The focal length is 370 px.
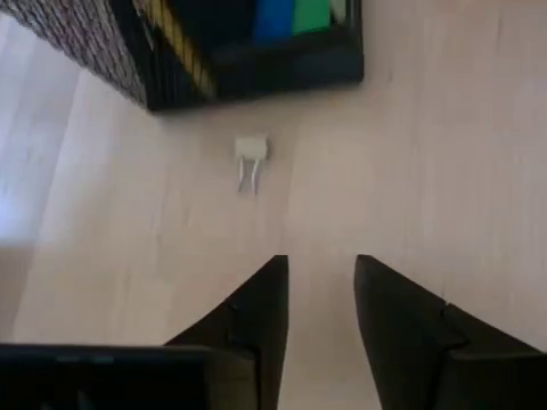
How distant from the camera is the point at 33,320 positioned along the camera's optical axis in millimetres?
183

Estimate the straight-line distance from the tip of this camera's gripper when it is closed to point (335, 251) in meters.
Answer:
0.031

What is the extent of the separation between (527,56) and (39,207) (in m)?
0.232

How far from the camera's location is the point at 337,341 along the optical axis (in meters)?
0.131

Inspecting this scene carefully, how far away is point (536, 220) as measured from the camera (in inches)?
4.63

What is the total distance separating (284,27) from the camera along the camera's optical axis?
6.15 inches

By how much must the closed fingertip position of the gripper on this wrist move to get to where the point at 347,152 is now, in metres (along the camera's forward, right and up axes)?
(0.035, 0.018, 0.041)

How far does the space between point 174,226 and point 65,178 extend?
0.250ft

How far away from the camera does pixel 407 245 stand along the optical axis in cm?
13.0

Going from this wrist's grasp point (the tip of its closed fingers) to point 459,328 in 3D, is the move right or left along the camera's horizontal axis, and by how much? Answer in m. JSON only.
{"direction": "right", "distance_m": 0.021}

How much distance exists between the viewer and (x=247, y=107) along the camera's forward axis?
164mm

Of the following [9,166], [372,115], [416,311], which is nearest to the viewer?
[416,311]

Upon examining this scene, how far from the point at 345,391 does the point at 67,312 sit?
0.441 ft

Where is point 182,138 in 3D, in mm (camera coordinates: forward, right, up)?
(174, -42, 31)

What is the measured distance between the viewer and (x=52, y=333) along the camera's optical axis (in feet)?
0.581

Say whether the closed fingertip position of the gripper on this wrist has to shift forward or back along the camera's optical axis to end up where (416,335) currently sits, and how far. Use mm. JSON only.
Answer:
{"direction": "back", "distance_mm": 48}

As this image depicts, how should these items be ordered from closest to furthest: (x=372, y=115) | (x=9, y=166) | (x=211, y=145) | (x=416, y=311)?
(x=416, y=311) < (x=372, y=115) < (x=211, y=145) < (x=9, y=166)

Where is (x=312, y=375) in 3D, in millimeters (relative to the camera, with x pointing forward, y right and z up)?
(132, 14, -62)

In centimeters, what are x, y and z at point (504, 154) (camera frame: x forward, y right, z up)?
(12.5, 7.9, 1.7)

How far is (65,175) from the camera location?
19.5 centimetres

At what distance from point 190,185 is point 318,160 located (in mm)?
59

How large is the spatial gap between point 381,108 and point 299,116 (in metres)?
0.033

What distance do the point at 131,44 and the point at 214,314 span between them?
12.1 centimetres

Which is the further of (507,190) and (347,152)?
(347,152)

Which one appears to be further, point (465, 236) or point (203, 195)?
point (203, 195)

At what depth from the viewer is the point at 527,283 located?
0.377ft

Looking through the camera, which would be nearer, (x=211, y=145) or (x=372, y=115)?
(x=372, y=115)
